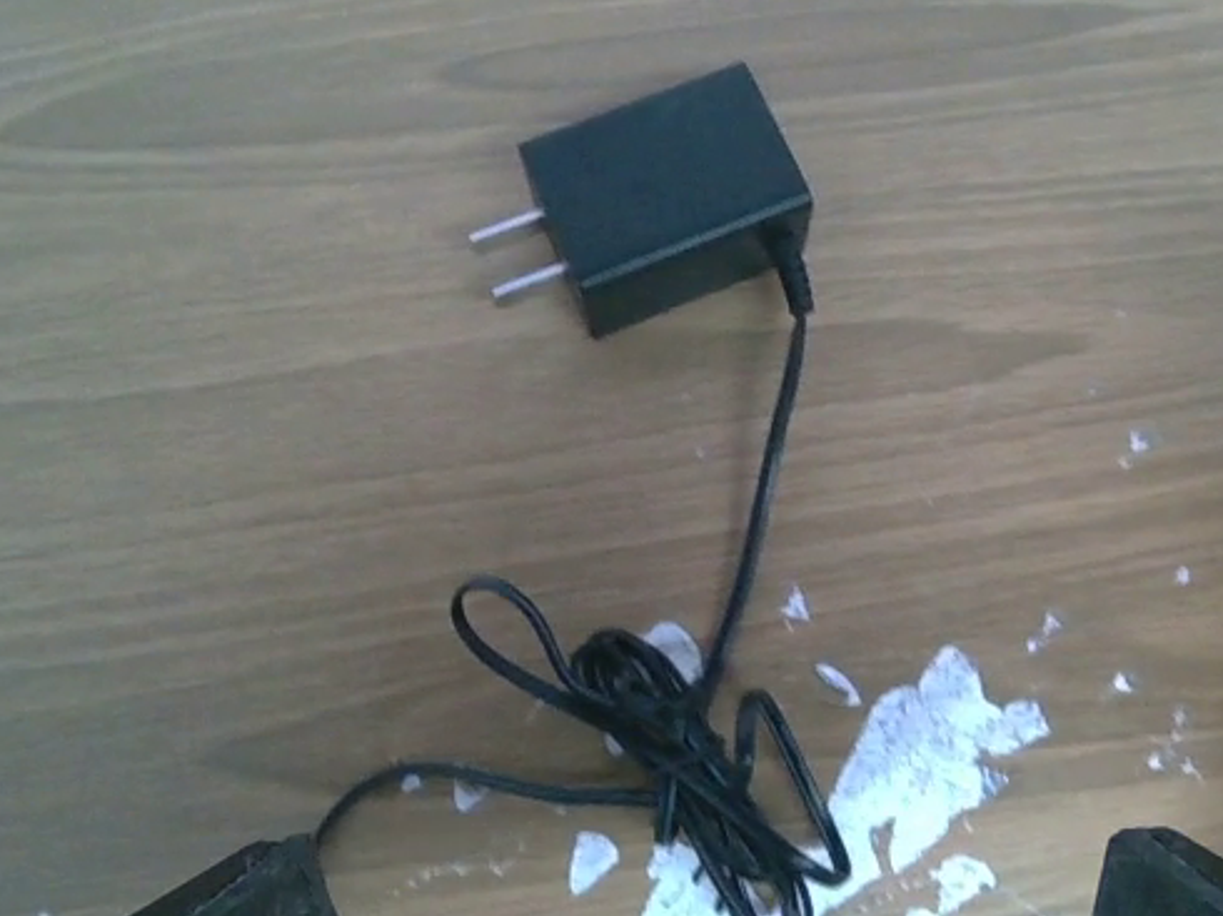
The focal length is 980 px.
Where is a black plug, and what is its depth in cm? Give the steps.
Location: (672, 198)
Endpoints: (604, 113), (672, 306)
Apparent size = sqrt((672 - 604)**2 + (306 - 113)**2) = 205 px
Physical size ~ 3.9 cm
Depth = focal length * physical size / apparent size = 980 * 3.9 / 205 = 18.6 cm
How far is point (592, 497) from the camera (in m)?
0.20
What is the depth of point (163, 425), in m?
0.20
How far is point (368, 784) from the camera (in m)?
0.19
